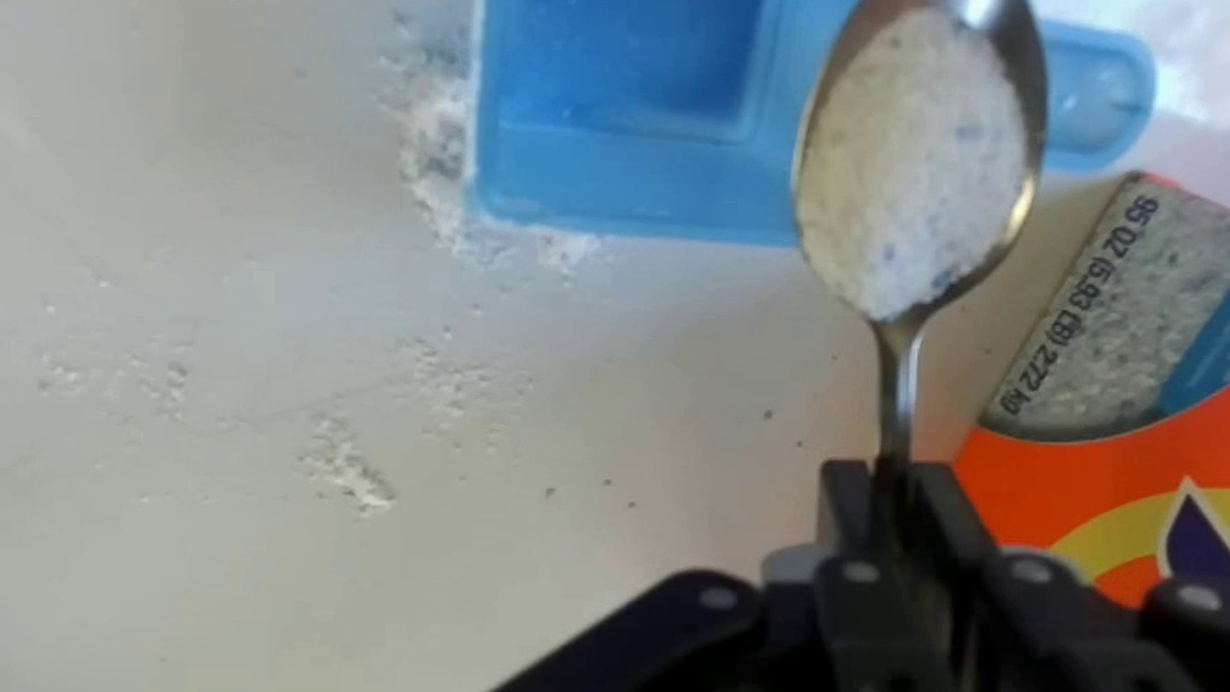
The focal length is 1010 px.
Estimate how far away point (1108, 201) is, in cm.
26.1
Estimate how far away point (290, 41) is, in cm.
17.6
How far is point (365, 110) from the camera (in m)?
0.185
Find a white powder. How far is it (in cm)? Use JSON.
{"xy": [910, 182], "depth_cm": 15.4}
